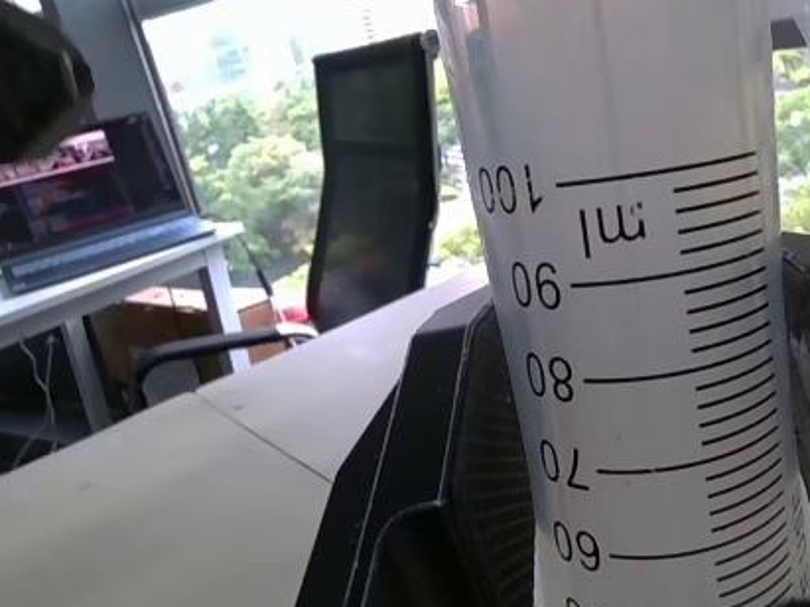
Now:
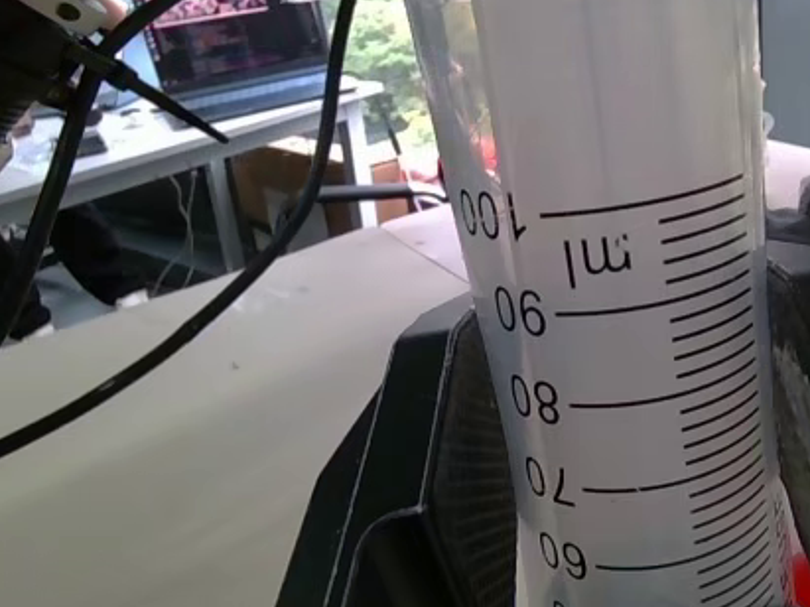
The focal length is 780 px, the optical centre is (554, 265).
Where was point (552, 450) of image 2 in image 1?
moved
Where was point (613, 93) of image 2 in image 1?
moved
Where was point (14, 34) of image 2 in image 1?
out of view
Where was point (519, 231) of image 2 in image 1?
moved
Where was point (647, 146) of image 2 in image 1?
moved
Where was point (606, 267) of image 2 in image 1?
moved
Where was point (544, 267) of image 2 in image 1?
moved
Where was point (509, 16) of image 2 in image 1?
moved
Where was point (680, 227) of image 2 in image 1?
moved
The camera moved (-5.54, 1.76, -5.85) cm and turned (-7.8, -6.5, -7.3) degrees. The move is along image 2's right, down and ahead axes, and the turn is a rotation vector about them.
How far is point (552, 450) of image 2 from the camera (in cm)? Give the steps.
Match in image 1: it moved, so can't triangulate
Estimated depth ≈ 8.2 cm
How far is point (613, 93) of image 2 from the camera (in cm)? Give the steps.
Match in image 1: it moved, so can't triangulate
Estimated depth ≈ 7.1 cm
